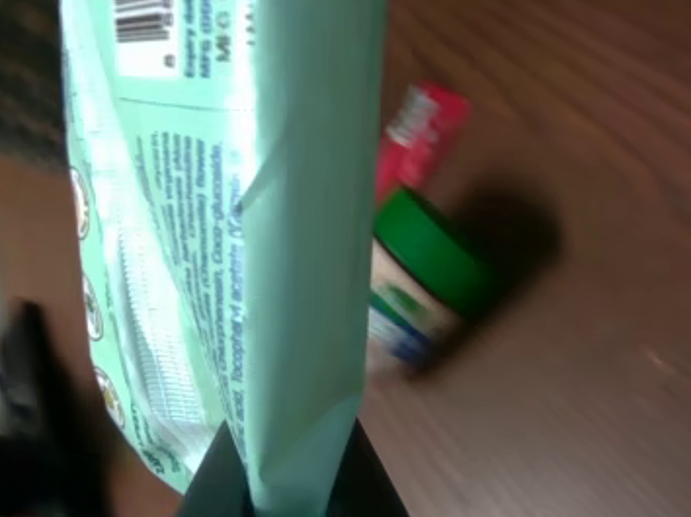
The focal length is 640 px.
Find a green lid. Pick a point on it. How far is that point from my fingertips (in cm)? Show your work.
Where the fingertips would meet: pixel (279, 469), depth ≈ 9.5 cm
Green lid: pixel (446, 266), depth ≈ 27.8 cm
Ahead = object depth − fingertip depth = 27.8 − 9.5 = 18.3 cm
Right of the fingertips ≈ 7.3 cm
Down from the fingertips ≈ -2.2 cm
Straight-line distance = √(ahead² + right² + down²) = √(18.3² + 7.3² + (-2.2)²) = 19.8 cm
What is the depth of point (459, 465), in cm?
29.4
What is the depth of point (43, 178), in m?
0.755
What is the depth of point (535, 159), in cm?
32.3
